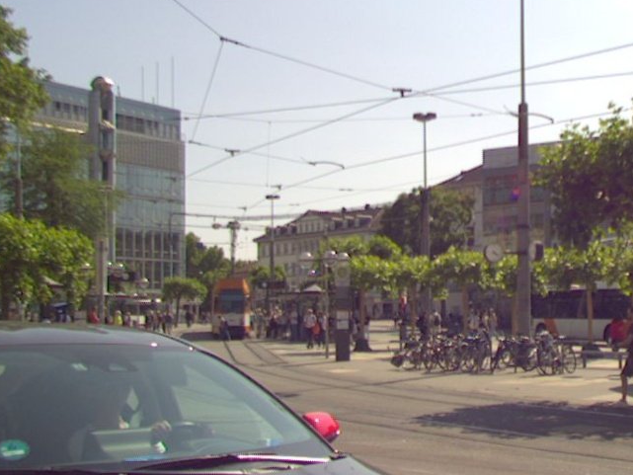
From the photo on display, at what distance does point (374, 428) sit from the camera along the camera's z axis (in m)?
16.9

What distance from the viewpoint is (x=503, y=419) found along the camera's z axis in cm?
1810

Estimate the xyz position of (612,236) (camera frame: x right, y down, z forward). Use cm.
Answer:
(638, -4, 2051)

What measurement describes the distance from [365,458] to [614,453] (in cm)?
343

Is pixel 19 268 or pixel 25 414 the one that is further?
pixel 19 268

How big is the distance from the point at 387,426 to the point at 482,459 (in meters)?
5.18

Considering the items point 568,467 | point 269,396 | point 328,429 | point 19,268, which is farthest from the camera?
point 19,268

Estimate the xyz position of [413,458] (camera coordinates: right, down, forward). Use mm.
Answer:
(1249, 2735, 12359)

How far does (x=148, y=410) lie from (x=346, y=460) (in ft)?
25.5

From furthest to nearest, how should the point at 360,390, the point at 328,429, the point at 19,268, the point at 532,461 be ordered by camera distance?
the point at 19,268 → the point at 360,390 → the point at 328,429 → the point at 532,461

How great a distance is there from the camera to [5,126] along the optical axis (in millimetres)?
52096

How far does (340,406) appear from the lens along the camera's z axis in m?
21.4

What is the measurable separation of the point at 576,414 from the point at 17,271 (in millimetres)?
22377

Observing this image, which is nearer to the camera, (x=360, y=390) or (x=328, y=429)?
(x=328, y=429)

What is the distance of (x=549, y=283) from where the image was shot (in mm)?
33565

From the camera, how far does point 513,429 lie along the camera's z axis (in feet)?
53.1

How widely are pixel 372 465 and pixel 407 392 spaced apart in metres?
13.5

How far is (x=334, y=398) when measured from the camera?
23.7m

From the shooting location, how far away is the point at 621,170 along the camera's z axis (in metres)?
17.9

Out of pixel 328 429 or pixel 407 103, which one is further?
pixel 328 429

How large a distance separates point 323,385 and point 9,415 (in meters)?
24.2

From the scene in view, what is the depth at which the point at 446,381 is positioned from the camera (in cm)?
2742

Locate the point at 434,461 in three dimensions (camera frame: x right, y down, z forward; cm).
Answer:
(147, 269, 1200)
